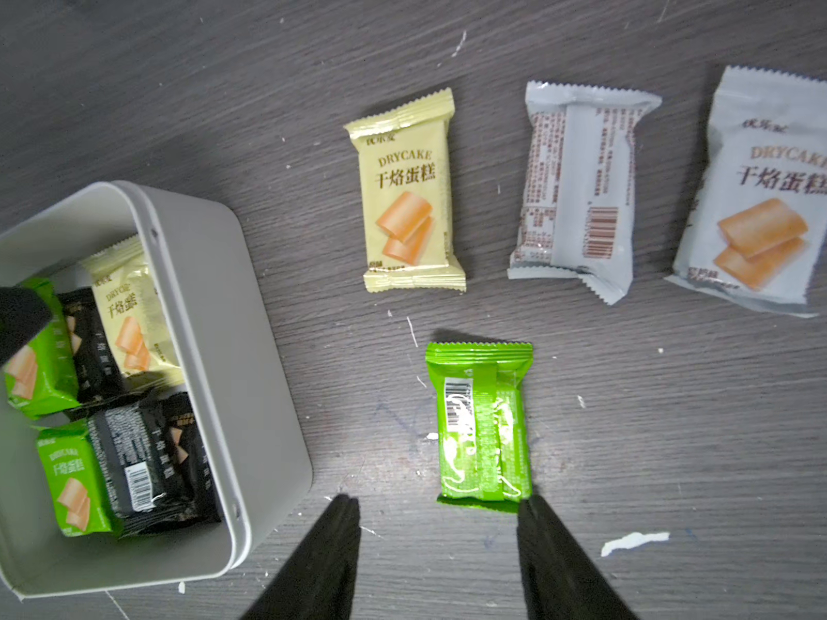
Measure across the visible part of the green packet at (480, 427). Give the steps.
Real size ~ 4.4 cm
Opposite edges: (438, 427), (525, 427)
Size in pixels = 525 - 438 = 87 px
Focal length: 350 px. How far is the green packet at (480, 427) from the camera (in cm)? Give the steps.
Depth = focal length * real size / size in pixels = 350 * 4.4 / 87 = 17.7 cm
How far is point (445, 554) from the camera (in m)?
0.20
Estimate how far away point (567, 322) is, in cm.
17.3
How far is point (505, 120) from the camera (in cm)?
17.0
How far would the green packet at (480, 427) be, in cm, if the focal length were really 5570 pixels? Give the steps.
Depth = focal length * real size / size in pixels = 5570 * 4.4 / 87 = 281.7 cm
